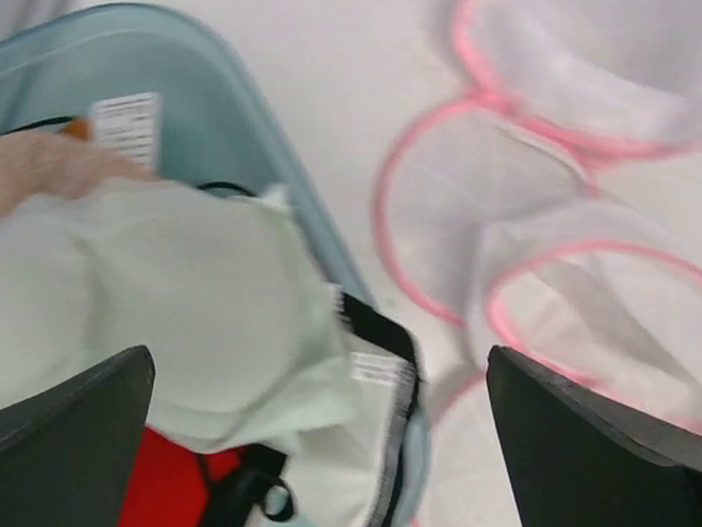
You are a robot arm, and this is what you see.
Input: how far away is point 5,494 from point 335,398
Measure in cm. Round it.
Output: 23
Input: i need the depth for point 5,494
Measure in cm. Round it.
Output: 8
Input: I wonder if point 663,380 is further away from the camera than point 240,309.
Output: yes
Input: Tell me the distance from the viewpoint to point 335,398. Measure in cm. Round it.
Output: 30
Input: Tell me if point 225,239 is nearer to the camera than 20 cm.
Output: no
